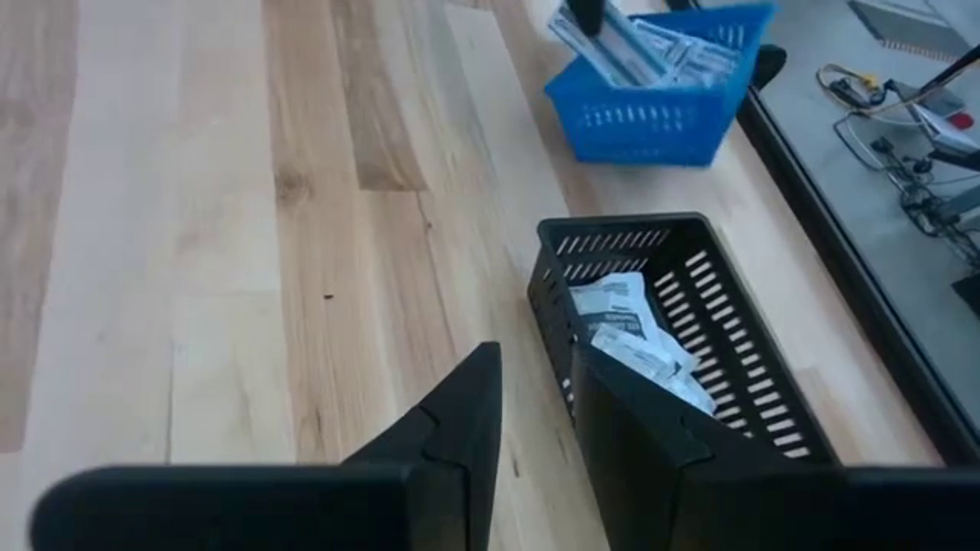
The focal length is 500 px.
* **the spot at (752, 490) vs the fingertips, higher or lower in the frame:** Lower.
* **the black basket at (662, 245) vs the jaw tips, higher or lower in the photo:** Higher.
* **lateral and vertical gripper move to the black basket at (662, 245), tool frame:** 9 cm to the right / 3 cm down.
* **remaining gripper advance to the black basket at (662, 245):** 18 cm.
